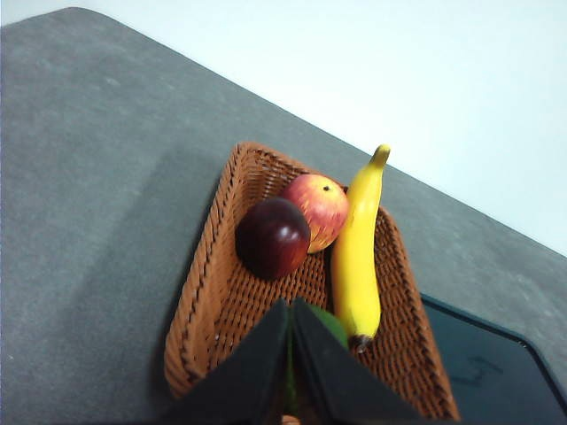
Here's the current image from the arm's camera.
If paint floods the photo upward from the bottom, does the red apple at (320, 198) stay clear of it longer than the banana?
Answer: yes
Which of the gripper's sides, left or right, faces the banana from the wrist camera's view?
Answer: right
